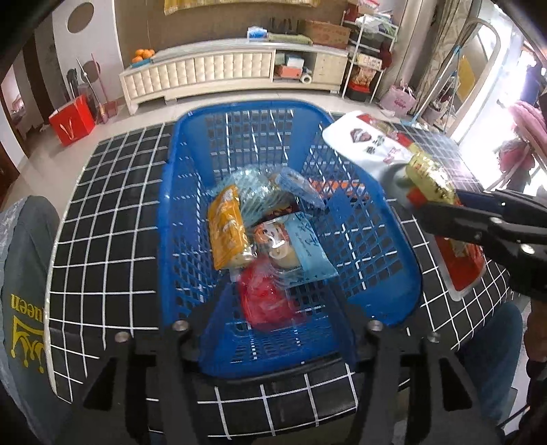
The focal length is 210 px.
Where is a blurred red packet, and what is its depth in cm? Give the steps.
Position in the image: (263, 301)
Endpoints: (241, 308), (279, 286)
Span in pixels = √((279 − 241)² + (308 − 286)²) = 44 px
True span ≈ 4.8 cm
Depth = focal length × true span / span in pixels = 210 × 4.8 / 44 = 22.9 cm
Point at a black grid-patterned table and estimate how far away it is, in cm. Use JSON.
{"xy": [113, 192], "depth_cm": 28.8}
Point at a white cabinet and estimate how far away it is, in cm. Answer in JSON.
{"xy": [222, 72], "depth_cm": 114.2}
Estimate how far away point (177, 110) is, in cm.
116.9
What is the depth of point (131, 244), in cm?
24.7
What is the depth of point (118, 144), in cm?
35.3
